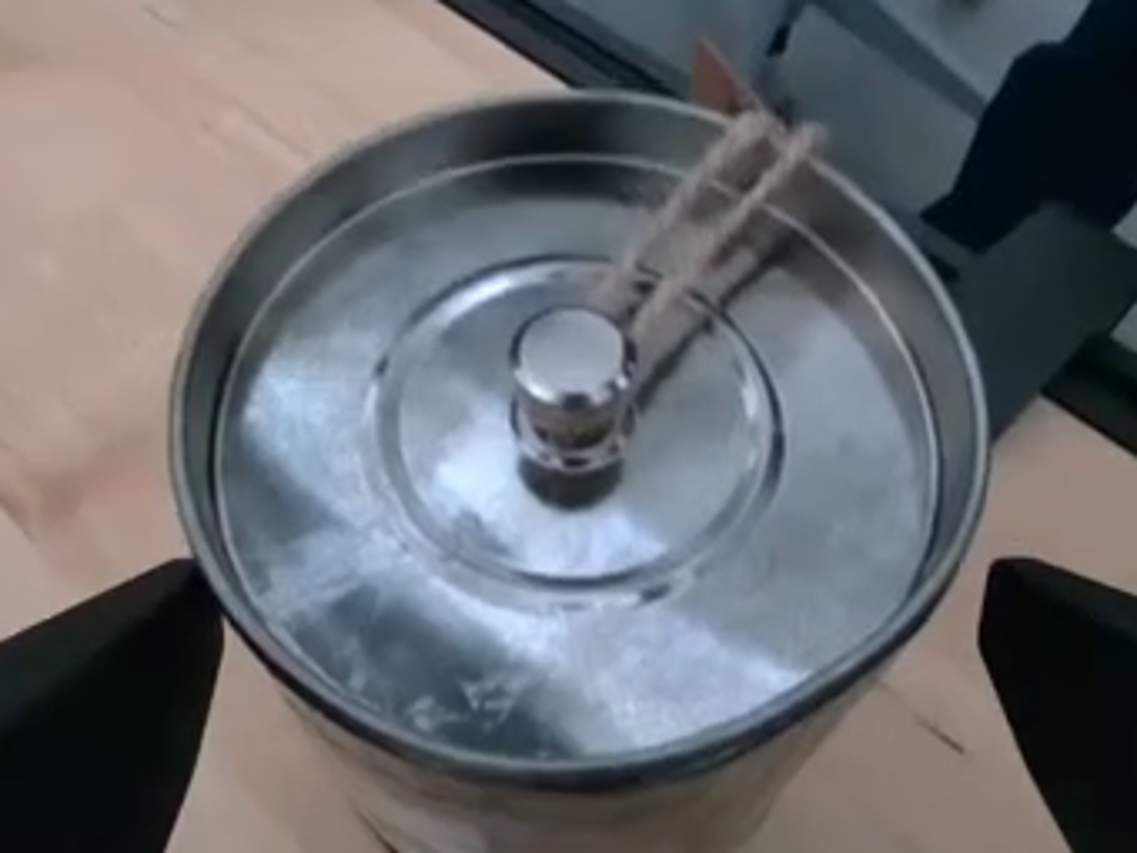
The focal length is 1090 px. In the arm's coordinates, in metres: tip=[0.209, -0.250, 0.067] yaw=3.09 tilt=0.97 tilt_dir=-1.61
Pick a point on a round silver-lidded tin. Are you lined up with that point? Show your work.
Round silver-lidded tin: at (576, 546)
Going straight down, the gripper lands at: (614, 618)
Offset right in the picture ≈ -0.004 m
Offset up in the picture ≈ 0.002 m
Picture right, in the arm's axes = (cos(yaw), sin(yaw)) = (cos(3.09), sin(3.09)) = (-0.999, 0.052)
Picture up, in the arm's axes = (-sin(yaw), cos(yaw)) = (-0.052, -0.999)
Move = offset right × picture right + offset up × picture up = -0.004 × (-0.999, 0.052) + 0.002 × (-0.052, -0.999) = (0.004, -0.002) m
New position = tip + move = (0.209, -0.250) + (0.004, -0.002) = (0.213, -0.252) m
Length of the move = √(0.004² + (-0.002)²) = 0.004 m
Lined up (within 0.02 m)? 0.004 < 0.02, so yes
